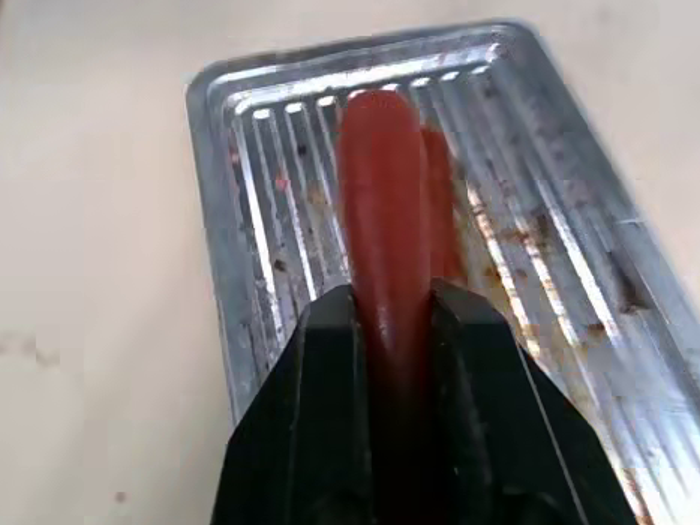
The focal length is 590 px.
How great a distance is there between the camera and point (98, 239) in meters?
0.205

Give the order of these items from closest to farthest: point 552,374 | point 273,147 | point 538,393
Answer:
point 538,393 → point 552,374 → point 273,147

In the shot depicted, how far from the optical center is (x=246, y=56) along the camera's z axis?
221 millimetres

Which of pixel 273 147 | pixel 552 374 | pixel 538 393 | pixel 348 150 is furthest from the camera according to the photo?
pixel 273 147

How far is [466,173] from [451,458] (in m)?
0.145

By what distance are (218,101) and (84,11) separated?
90mm

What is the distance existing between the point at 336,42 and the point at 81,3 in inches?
4.62

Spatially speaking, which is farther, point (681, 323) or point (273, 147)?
point (273, 147)

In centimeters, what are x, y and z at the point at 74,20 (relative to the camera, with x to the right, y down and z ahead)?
(-11.6, -10.2, 25.0)

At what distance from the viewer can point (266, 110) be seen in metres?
0.216

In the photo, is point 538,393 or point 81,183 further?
point 81,183

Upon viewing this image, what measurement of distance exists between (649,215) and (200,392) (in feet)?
0.505

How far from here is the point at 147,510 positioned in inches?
6.69

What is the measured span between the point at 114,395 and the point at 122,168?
0.269 feet

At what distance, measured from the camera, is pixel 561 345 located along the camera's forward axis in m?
0.174

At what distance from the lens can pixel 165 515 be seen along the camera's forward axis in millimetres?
169

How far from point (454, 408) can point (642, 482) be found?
0.384ft

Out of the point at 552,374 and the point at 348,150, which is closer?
the point at 348,150

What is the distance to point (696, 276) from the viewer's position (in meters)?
0.182

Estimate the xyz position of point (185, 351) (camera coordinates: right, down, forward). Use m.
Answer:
(-0.051, 0.028, 0.186)

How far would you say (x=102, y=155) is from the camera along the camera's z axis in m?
0.219

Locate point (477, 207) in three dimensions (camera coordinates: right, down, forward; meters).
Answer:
(0.042, -0.018, 0.196)

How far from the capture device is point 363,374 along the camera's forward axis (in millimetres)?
70
